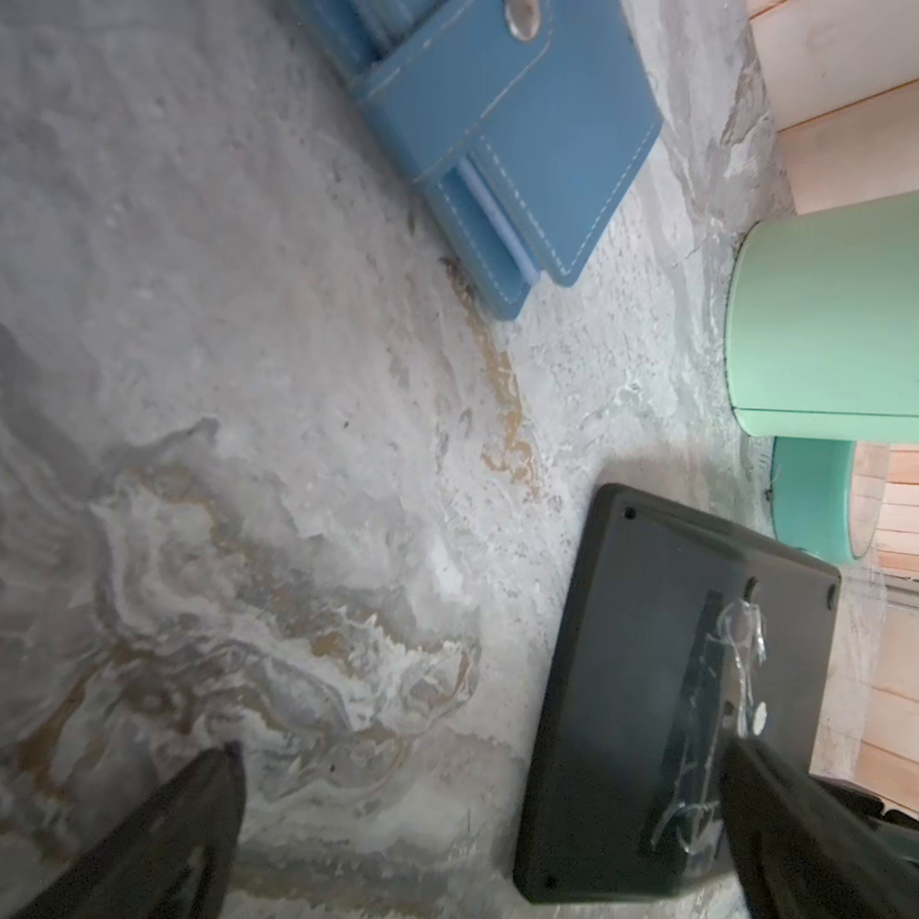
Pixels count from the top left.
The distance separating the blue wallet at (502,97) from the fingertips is 0.127 m.
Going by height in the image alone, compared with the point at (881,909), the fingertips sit higher.
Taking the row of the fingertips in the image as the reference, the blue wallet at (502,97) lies above it.
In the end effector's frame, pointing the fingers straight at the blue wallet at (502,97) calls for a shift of 0.005 m to the right and 0.105 m up.
